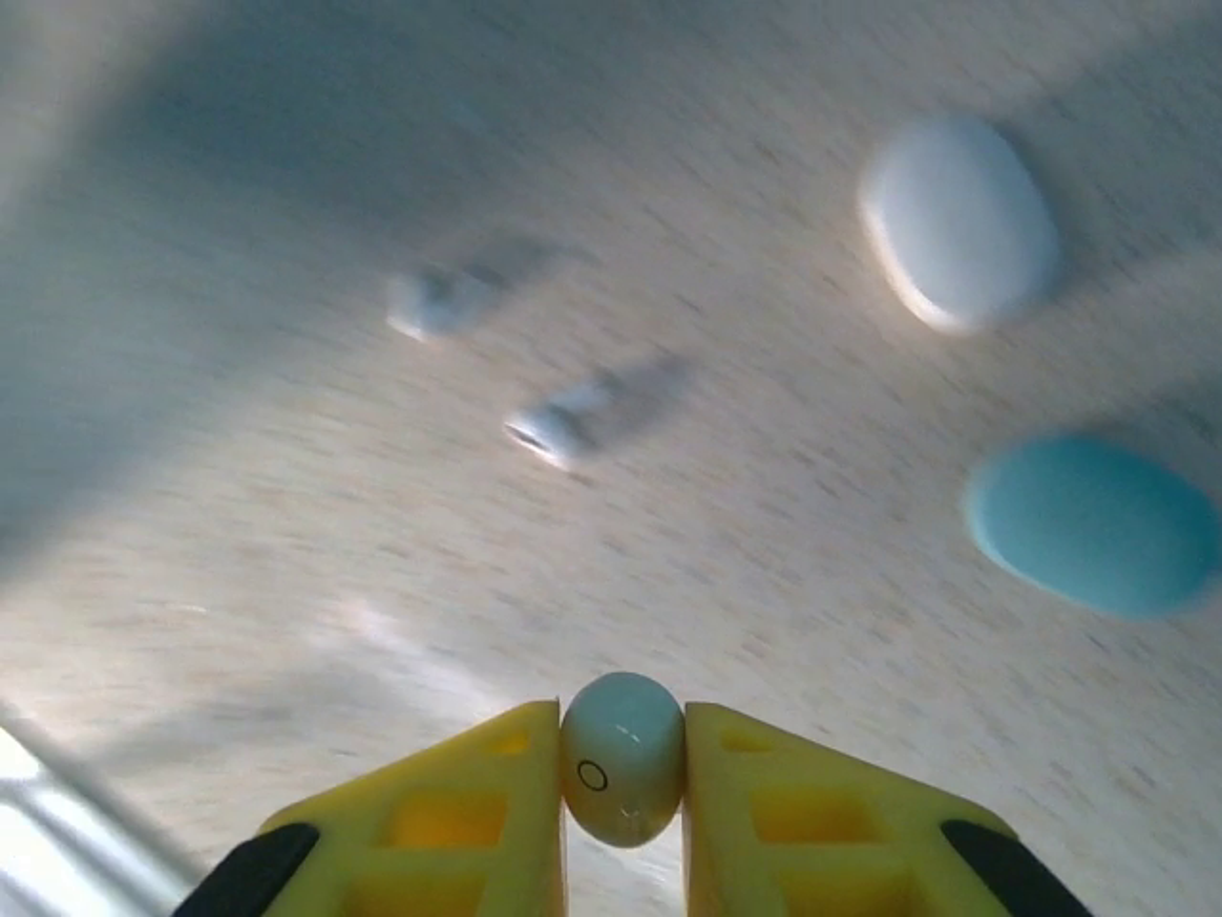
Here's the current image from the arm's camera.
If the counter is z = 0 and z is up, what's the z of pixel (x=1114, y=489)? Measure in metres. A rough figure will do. 0.03
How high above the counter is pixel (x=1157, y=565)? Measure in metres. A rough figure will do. 0.03
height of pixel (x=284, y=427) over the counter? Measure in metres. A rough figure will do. 0.00
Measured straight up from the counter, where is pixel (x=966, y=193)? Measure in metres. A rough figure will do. 0.03
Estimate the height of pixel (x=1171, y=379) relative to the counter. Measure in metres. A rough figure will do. 0.00
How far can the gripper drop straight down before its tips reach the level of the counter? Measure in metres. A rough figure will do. 0.14
